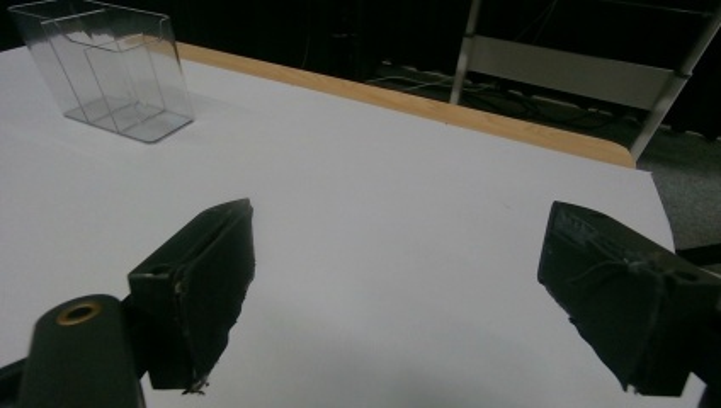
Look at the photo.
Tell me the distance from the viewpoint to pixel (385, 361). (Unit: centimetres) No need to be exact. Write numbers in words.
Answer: twenty centimetres
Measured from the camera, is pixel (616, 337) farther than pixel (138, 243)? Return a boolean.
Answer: false
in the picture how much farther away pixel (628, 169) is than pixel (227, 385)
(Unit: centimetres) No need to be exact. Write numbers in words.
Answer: sixteen centimetres
